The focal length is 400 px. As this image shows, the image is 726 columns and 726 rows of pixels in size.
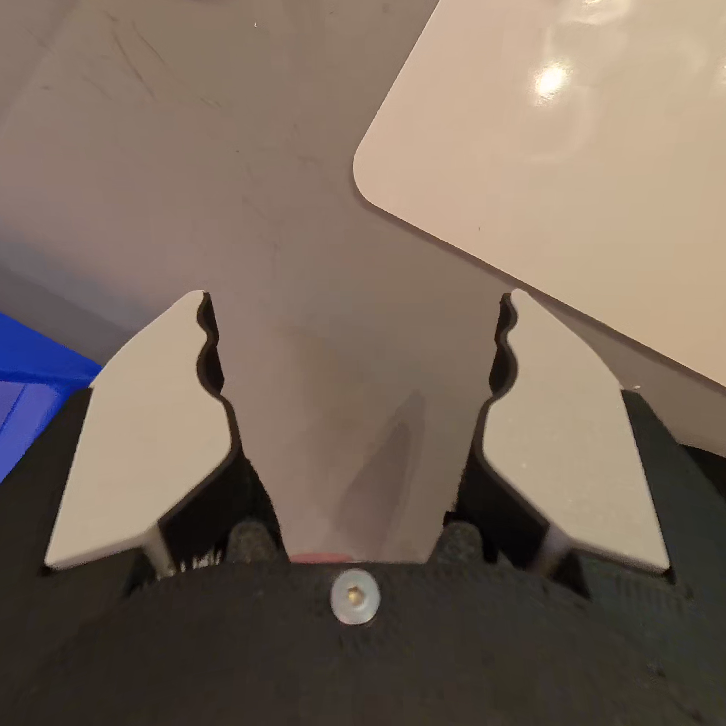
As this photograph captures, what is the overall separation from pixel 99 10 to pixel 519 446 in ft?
0.894

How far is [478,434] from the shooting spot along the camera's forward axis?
77 mm

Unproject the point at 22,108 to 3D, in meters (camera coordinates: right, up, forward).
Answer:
(-0.169, 0.127, 0.183)

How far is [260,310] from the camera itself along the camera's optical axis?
0.187 m

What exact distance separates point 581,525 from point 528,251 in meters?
0.149

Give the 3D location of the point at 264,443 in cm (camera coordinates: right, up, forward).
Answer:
(-4.5, -3.6, 18.9)

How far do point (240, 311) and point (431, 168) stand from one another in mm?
113

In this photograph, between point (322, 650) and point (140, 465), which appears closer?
point (322, 650)

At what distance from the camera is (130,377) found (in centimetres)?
8.7

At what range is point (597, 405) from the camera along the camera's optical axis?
83 millimetres

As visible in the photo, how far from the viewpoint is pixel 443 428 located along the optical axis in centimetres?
18.8

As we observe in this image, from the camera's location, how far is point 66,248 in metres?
0.186

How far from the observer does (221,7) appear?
0.594 feet

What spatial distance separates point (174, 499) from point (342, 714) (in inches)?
1.49

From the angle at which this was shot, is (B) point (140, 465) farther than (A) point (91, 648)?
Yes

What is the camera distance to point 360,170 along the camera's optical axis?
18.3 cm

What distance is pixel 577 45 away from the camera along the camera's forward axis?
0.590ft

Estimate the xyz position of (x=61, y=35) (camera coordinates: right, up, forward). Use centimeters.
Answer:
(-15.1, 16.5, 18.2)

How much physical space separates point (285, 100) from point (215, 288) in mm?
98

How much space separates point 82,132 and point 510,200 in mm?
211
